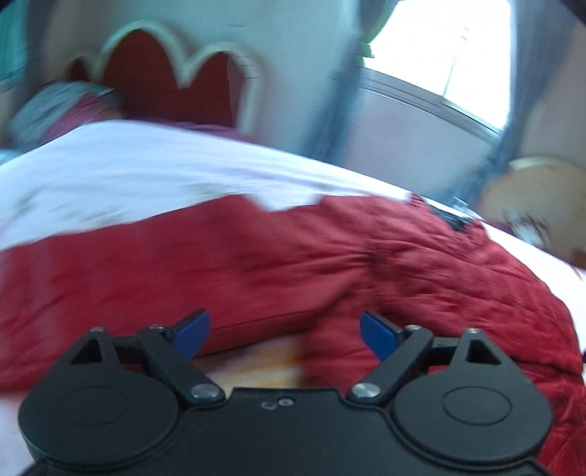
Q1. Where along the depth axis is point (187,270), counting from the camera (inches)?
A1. 8.0

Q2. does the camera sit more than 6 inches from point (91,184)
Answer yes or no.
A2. yes

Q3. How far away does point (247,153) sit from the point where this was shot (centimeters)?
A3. 46.1

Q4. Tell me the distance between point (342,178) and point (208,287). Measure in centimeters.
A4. 34.8

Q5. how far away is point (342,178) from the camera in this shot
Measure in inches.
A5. 18.4

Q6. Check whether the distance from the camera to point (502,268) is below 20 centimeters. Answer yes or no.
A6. no

